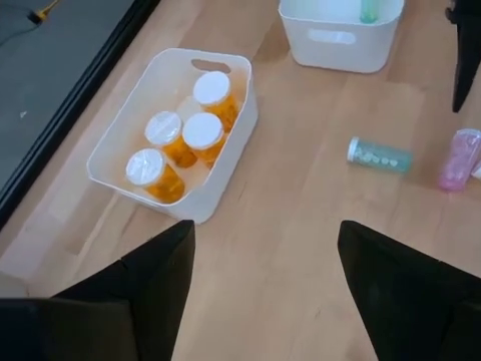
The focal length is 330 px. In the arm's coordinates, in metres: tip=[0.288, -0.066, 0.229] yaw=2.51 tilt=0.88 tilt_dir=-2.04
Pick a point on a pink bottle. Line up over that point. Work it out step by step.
Pink bottle: at (467, 141)
Where the gripper would land: (297, 324)
Offset right in the image ≈ 0.190 m
Offset up in the image ≈ 0.162 m
Image right, in the arm's axes = (cos(yaw), sin(yaw)) = (cos(2.51), sin(2.51)) = (-0.807, 0.590)
Image up, in the arm's axes = (-sin(yaw), cos(yaw)) = (-0.590, -0.807)
Move = offset right × image right + offset up × image up = 0.190 × (-0.807, 0.590) + 0.162 × (-0.590, -0.807) = (-0.249, -0.019) m
Target = tip + move = (0.288, -0.066) + (-0.249, -0.019) = (0.039, -0.085) m
Length of the move = √((-0.249)² + (-0.019)²) = 0.250 m
Lined up before moving (within 0.02 m)? 0.250 ≥ 0.02, so no
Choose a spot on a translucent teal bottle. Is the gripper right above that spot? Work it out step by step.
Translucent teal bottle: at (376, 155)
Where the gripper would land: (297, 324)
Offset right in the image ≈ 0.104 m
Offset up in the image ≈ 0.166 m
Image right, in the arm's axes = (cos(yaw), sin(yaw)) = (cos(2.51), sin(2.51)) = (-0.807, 0.590)
Image up, in the arm's axes = (-sin(yaw), cos(yaw)) = (-0.590, -0.807)
Move = offset right × image right + offset up × image up = 0.104 × (-0.807, 0.590) + 0.166 × (-0.590, -0.807) = (-0.182, -0.073) m
Target = tip + move = (0.288, -0.066) + (-0.182, -0.073) = (0.106, -0.139) m
Length of the move = √((-0.182)² + (-0.073)²) = 0.196 m
Lined up (within 0.02 m)? 0.196 ≥ 0.02, so no
